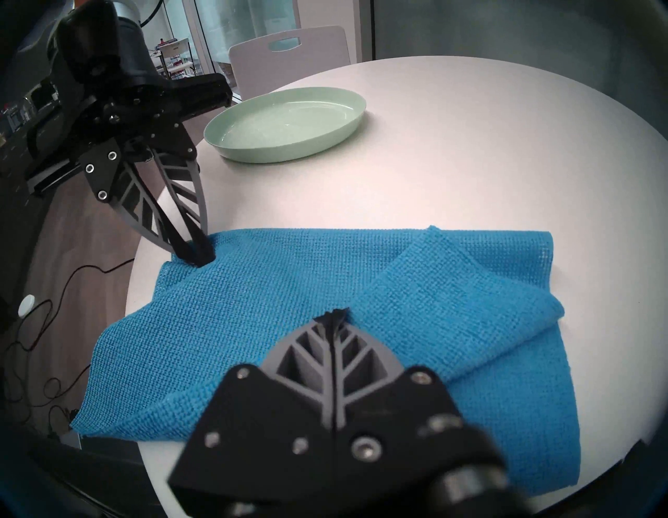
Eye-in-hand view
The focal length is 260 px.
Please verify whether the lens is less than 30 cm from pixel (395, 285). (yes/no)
Yes
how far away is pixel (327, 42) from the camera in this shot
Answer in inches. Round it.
33 in
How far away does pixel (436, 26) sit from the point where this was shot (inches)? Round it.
30 in
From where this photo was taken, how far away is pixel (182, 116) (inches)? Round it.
6 in
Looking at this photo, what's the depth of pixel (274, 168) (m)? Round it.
0.23 m
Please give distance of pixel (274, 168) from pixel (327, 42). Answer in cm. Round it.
92 cm
